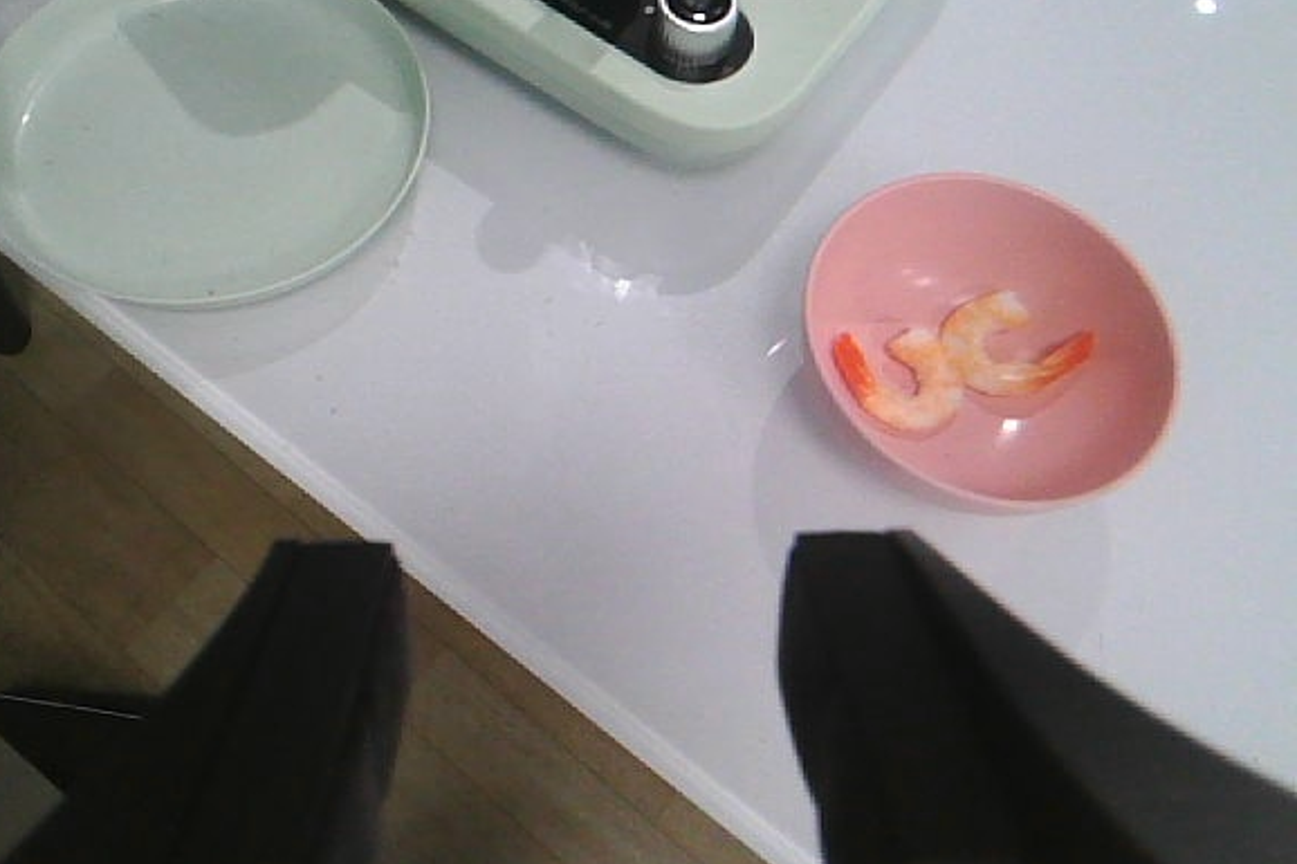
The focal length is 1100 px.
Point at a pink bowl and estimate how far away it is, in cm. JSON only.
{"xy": [930, 243], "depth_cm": 43.7}
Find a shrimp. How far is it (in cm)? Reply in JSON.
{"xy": [990, 313], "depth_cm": 43.9}
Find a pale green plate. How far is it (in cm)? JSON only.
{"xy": [198, 131], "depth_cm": 47.2}
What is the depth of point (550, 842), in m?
1.043
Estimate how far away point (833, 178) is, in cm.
49.1
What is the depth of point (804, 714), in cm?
10.3
